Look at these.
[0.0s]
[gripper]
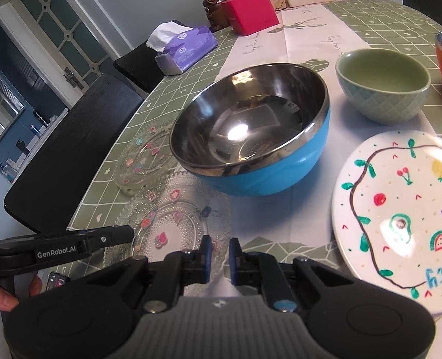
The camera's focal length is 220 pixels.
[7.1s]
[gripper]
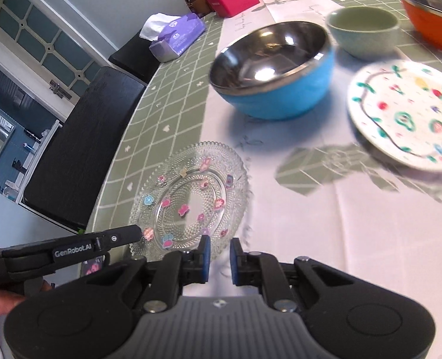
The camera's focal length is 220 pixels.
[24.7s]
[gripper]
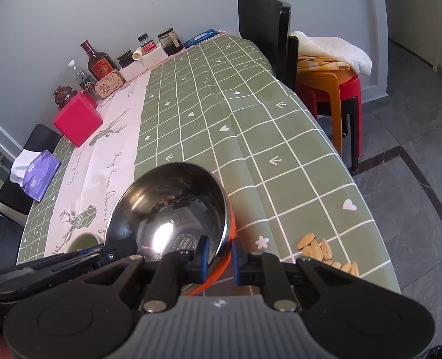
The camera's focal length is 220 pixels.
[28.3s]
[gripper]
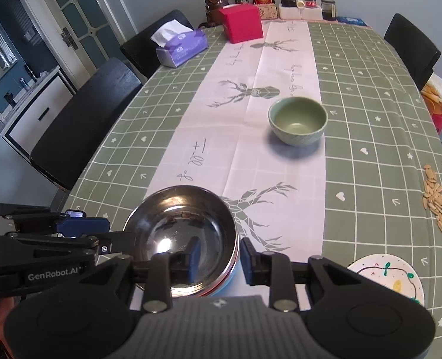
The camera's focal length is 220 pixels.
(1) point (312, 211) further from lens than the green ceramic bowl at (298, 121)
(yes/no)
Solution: No
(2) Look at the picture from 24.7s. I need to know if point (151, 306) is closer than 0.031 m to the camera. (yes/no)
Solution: No
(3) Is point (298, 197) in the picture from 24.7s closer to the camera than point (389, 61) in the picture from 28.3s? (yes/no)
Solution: Yes
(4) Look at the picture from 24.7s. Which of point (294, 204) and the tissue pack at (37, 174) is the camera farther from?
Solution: The tissue pack at (37, 174)
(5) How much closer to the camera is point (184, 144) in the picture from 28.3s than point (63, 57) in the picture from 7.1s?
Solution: 0.674 m
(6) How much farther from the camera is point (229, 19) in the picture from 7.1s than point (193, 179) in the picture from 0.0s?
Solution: 0.292 m
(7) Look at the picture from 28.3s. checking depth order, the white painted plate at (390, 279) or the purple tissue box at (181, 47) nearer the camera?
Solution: The white painted plate
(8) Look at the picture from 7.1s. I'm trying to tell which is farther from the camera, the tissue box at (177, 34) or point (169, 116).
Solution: The tissue box at (177, 34)
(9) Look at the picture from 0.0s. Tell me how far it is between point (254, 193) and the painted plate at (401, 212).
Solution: 0.109 m
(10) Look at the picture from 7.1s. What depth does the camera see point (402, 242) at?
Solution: 0.107 m
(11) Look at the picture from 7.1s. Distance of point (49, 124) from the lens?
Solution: 1.490 m
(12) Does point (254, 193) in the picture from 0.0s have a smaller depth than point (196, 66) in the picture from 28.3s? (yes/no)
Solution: Yes
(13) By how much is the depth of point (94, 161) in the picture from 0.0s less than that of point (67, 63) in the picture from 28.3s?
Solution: 0.954 m
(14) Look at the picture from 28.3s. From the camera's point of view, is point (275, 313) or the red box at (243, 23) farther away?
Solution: The red box at (243, 23)
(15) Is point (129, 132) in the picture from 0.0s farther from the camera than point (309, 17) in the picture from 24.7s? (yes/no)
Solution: No
